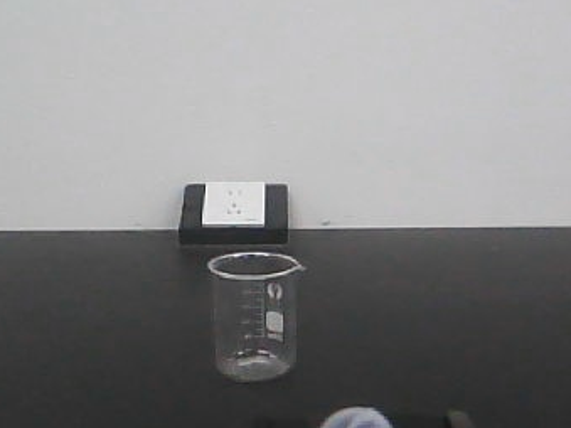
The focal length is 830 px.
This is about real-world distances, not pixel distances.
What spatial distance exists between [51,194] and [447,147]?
22.55 inches

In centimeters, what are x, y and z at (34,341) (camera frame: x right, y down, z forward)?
(-24.0, 12.3, 81.8)

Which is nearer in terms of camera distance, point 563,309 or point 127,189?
point 563,309

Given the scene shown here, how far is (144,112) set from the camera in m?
1.197

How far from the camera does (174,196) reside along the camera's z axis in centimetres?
122.9

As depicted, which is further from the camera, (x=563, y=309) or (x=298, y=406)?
(x=563, y=309)

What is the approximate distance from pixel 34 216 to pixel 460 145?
623mm

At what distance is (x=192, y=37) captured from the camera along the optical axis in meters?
1.170

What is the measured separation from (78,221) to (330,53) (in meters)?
0.439

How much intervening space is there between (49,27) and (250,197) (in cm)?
35.0

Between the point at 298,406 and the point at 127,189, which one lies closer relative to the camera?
the point at 298,406

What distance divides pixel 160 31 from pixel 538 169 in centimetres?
56.9

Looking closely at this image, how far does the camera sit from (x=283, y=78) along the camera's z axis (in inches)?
46.54

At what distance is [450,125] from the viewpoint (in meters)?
1.188

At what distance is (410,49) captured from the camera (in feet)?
3.823

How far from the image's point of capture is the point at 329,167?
1213mm

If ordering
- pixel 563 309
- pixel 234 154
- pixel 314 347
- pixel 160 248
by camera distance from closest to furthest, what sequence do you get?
pixel 314 347 → pixel 563 309 → pixel 160 248 → pixel 234 154

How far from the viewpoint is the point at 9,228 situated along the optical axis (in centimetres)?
123.9

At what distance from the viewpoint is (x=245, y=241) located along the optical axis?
115.2 cm

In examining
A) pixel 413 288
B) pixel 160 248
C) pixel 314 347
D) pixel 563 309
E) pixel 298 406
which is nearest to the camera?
pixel 298 406

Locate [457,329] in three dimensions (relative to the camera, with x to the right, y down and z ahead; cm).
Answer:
(16.9, 11.4, 80.4)

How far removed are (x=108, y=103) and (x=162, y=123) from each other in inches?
3.04

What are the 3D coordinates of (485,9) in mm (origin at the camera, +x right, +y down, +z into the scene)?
(277, -283, 1148)
